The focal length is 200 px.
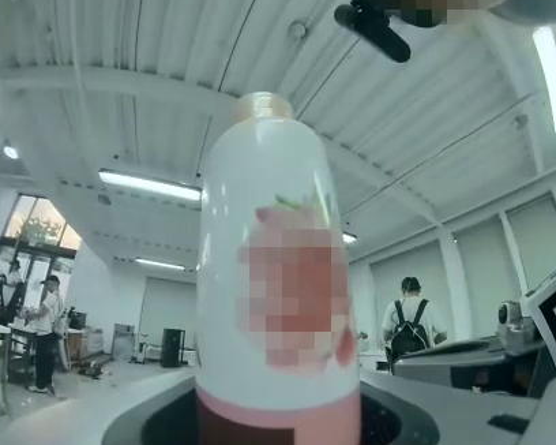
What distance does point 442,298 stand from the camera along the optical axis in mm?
2836

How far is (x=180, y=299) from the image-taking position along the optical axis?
560.7cm

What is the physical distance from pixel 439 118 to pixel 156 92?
2563 millimetres

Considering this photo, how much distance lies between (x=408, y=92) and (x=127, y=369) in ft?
22.363

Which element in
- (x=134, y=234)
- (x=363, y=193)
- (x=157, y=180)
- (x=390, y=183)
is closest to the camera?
(x=157, y=180)

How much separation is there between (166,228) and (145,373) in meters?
3.394

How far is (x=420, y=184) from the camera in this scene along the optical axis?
8.605 ft

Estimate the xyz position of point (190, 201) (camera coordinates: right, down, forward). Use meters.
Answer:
(-1.353, -0.359, 3.105)

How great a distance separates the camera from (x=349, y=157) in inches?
88.41

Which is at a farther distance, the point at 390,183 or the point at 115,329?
the point at 115,329

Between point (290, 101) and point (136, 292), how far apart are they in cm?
604.9

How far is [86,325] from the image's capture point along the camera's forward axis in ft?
13.137

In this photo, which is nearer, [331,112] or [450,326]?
[331,112]

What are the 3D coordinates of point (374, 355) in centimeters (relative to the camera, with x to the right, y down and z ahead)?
(169.6, 221.3, 289.0)

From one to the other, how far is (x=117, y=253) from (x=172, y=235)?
1889 mm

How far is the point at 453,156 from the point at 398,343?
7.386ft

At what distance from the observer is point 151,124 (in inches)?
75.63

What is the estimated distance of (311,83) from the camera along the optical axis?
65.92 inches

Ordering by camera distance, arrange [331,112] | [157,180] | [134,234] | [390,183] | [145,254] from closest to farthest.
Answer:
[331,112], [157,180], [390,183], [134,234], [145,254]

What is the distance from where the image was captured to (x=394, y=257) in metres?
3.949

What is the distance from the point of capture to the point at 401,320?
1.530 metres

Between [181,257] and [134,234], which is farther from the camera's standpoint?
[181,257]

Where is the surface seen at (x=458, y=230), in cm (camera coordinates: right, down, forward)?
(299.0, -1.3, 285.2)
